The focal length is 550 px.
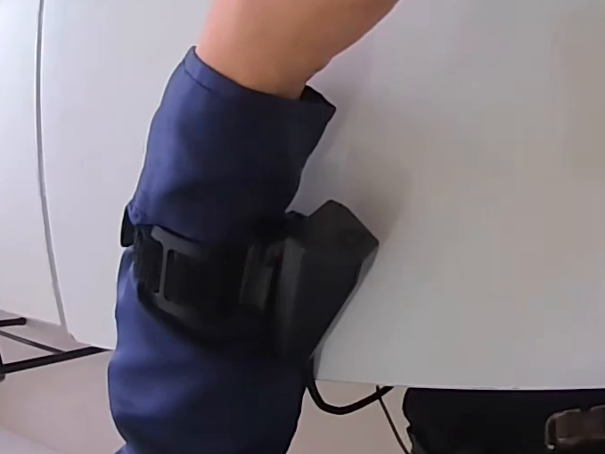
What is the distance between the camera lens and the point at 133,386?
0.237 metres

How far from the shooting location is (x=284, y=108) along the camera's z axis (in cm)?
18.9

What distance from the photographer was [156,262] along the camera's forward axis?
0.207m

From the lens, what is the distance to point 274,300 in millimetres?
221

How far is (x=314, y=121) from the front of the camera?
0.686ft

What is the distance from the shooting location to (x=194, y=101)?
175 millimetres

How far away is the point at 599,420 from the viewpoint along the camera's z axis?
0.343m

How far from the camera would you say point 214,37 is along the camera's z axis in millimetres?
165

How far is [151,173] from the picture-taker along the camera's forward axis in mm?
195
